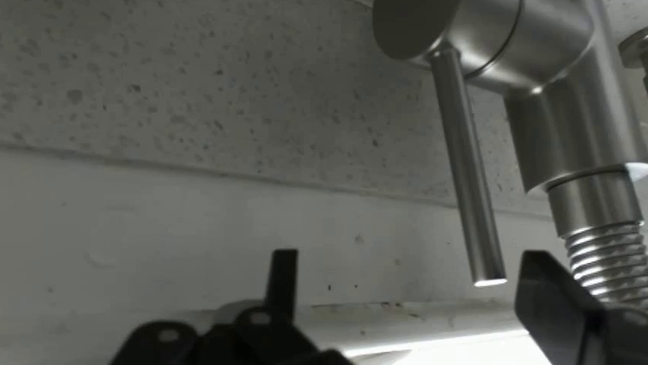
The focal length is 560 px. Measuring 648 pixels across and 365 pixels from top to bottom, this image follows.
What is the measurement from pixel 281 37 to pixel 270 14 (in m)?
0.010

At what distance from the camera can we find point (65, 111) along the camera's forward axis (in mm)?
167

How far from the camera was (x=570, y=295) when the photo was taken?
0.438ft

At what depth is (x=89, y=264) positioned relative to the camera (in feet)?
0.526

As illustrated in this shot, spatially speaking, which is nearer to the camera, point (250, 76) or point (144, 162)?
point (144, 162)

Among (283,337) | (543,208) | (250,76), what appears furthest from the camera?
(543,208)

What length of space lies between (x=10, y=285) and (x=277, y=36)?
143mm

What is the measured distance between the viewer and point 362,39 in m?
0.274

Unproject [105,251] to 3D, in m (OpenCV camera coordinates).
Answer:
(-0.066, 0.021, 0.165)

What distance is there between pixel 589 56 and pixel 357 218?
11.2cm

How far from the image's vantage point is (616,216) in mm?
214

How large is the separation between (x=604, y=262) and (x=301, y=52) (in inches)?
5.79

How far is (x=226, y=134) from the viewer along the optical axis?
0.671 ft

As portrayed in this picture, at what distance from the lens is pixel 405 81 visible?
11.29 inches

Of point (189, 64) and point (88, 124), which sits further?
point (189, 64)

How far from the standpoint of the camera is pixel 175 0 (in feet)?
0.675

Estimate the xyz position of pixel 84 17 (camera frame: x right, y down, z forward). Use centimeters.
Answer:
(-7.8, -5.3, 18.0)

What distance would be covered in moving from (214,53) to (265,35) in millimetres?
29

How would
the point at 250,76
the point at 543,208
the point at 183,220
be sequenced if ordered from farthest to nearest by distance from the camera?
the point at 543,208 → the point at 250,76 → the point at 183,220

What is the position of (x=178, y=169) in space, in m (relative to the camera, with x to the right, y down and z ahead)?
(-0.050, -0.004, 0.189)

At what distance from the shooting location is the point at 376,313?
194mm

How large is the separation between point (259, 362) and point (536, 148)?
0.165m

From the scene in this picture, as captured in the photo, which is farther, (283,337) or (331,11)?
(331,11)
